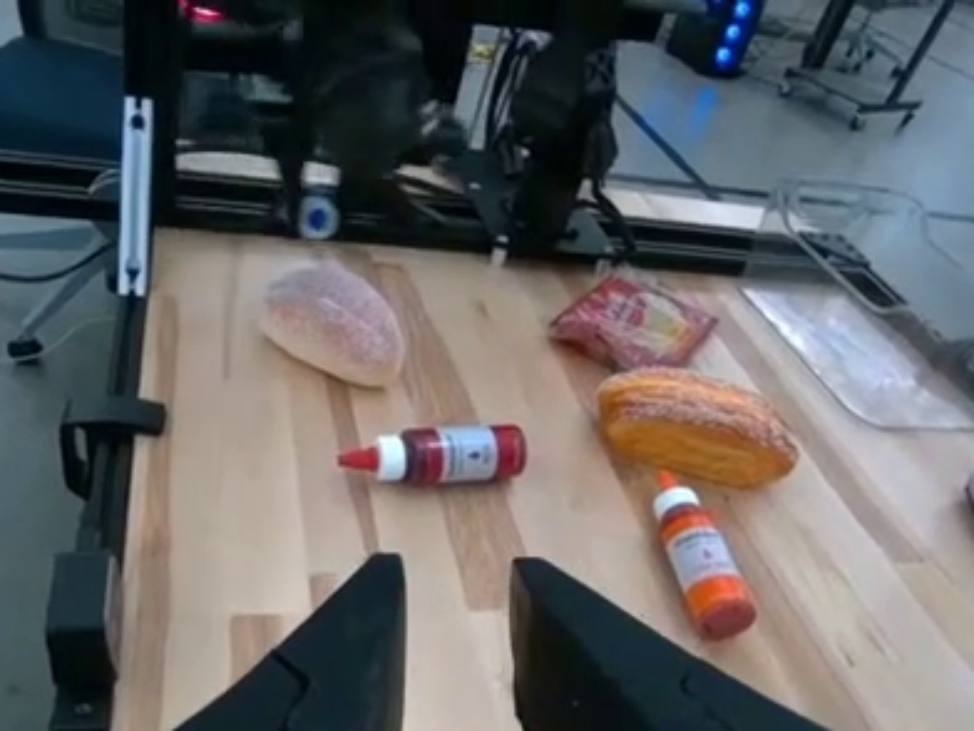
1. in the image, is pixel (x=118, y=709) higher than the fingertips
no
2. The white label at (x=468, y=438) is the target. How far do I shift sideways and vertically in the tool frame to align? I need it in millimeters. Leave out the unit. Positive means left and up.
-42, -114
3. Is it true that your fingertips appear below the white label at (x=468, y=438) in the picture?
yes
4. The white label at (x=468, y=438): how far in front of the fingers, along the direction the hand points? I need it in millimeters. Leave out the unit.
380
